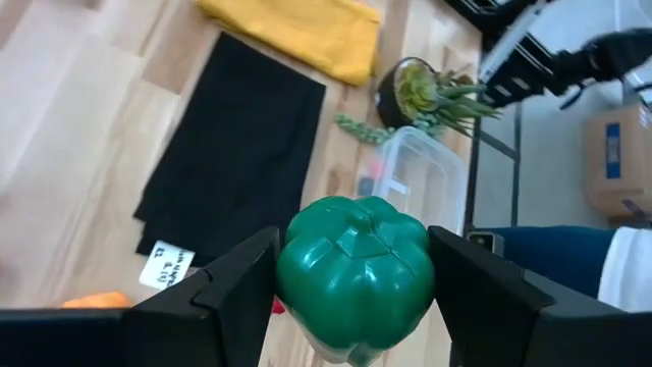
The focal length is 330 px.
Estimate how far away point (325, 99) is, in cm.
43.6
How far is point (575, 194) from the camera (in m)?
2.878
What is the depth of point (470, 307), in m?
0.079
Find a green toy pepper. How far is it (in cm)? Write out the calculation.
Pixel: (356, 264)
Endpoints: (308, 206), (405, 337)
Span in pixels = √((405 - 308)² + (337 - 206)²) = 163 px
Real span ≈ 4.5 cm
Depth = focal length · real span / span in pixels = 330 · 4.5 / 163 = 9.1 cm
